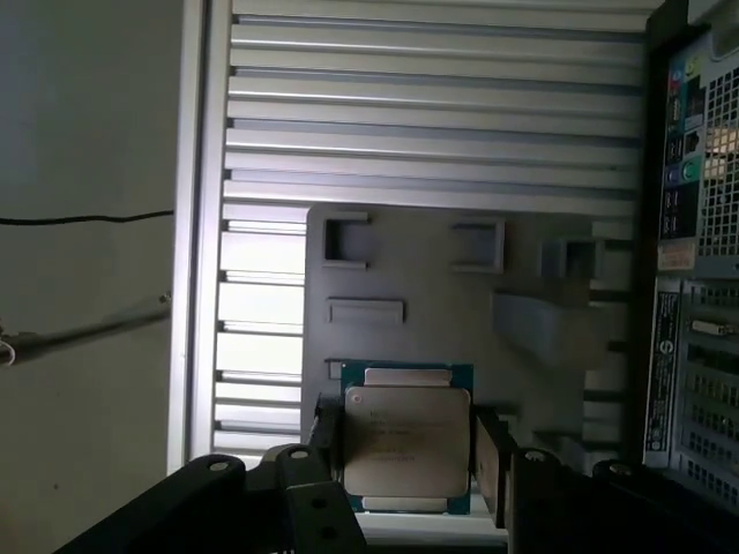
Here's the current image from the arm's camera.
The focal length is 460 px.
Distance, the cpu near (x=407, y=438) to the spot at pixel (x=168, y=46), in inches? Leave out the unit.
53.3
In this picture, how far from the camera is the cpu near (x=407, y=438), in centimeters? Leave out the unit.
15.5
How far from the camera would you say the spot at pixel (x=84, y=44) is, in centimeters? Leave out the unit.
119.4
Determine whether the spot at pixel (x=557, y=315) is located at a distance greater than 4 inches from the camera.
yes
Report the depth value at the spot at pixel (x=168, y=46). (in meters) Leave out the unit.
1.192
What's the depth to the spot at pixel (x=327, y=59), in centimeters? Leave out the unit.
35.0
